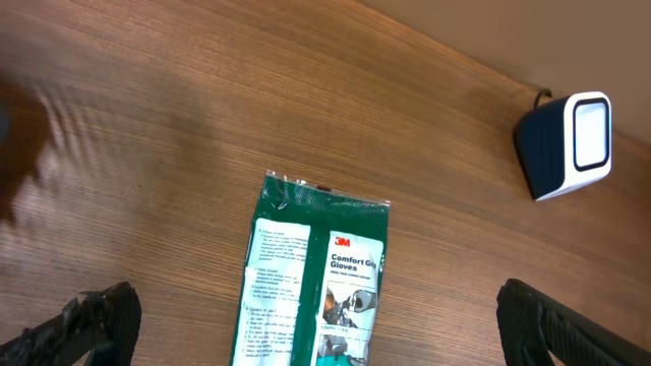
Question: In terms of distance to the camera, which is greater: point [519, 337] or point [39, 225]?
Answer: point [39, 225]

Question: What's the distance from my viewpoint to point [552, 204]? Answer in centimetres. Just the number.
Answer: 45.3

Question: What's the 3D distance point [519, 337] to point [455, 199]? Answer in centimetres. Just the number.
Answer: 34.5

